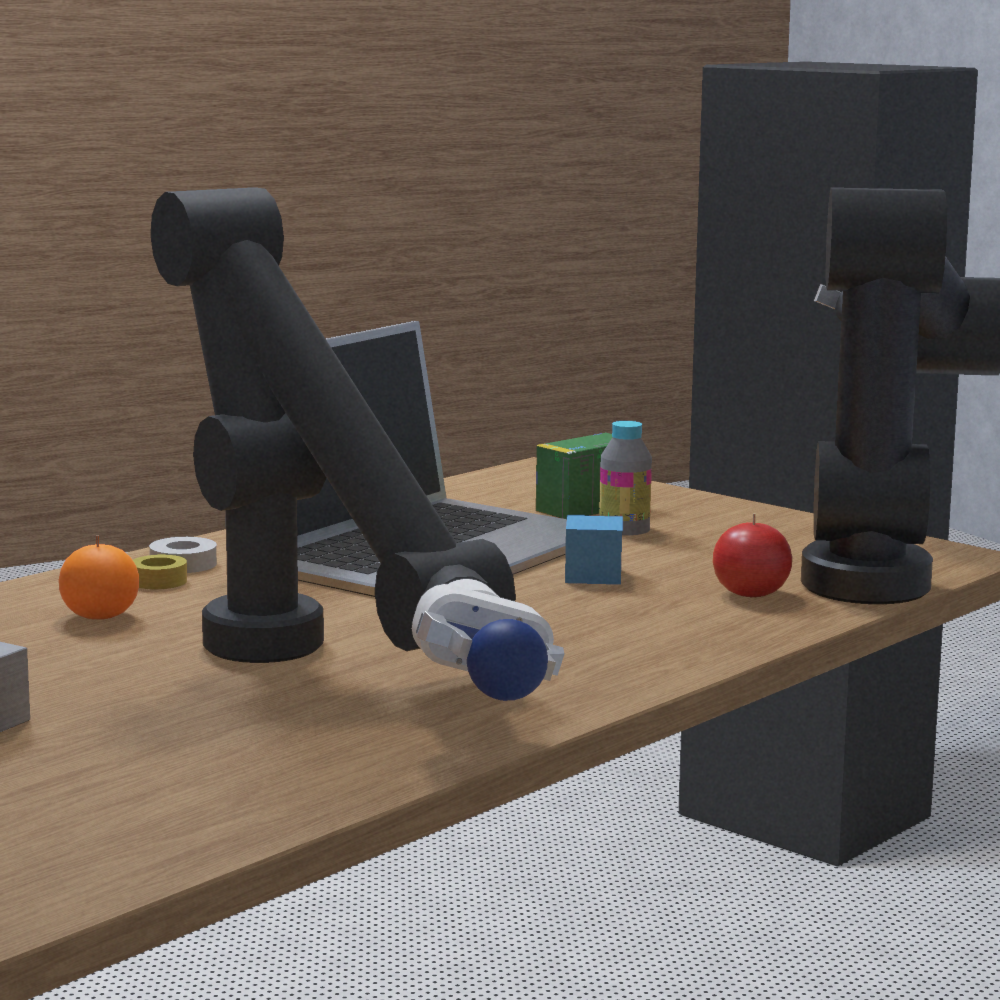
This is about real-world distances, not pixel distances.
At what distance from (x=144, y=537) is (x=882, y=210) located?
11.617 feet

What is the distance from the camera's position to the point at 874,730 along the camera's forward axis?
3329 millimetres

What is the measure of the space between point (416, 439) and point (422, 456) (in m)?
0.02

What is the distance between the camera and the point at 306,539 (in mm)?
2043

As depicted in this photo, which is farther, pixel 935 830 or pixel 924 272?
pixel 935 830

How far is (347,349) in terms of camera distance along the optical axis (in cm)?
210.7

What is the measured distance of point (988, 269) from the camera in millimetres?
5218

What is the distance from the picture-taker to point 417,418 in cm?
219.3

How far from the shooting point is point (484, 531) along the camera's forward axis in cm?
208.6

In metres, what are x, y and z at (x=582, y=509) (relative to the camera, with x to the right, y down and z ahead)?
(0.086, 0.010, 2.197)

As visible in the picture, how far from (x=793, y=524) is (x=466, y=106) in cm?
334.2

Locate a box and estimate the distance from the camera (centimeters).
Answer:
(570, 476), 217.6 centimeters

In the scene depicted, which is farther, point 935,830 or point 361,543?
point 935,830

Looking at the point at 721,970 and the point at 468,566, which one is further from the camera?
the point at 721,970

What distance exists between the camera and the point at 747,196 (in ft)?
10.55

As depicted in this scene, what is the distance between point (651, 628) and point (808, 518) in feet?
1.45

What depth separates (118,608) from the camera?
181.0 cm

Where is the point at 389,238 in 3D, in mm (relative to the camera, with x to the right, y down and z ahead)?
(-280, -662, 5305)

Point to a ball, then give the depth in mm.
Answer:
(507, 659), 1429 mm
